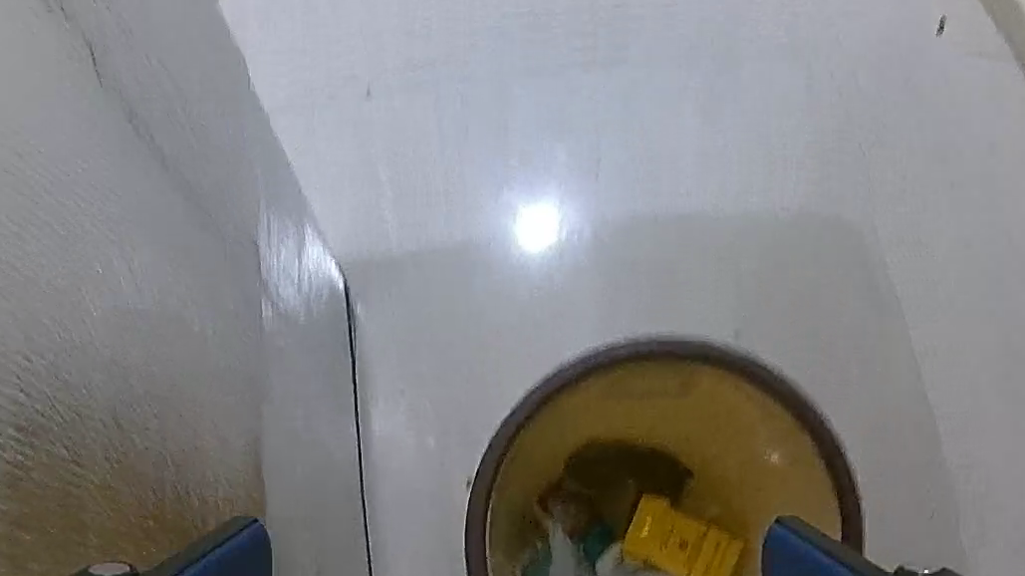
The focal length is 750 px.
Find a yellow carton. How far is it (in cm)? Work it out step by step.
Position in the image: (664, 538)
Endpoints: (669, 575), (694, 519)
Size in the image = sqrt((694 - 669)**2 + (575 - 519)**2) = 61 px
Actual size ~ 5.0 cm
Distance = focal length * actual size / size in the image = 750 * 5.0 / 61 = 61.5 cm
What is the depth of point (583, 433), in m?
0.579
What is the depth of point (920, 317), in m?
0.743
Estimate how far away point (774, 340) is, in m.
0.733
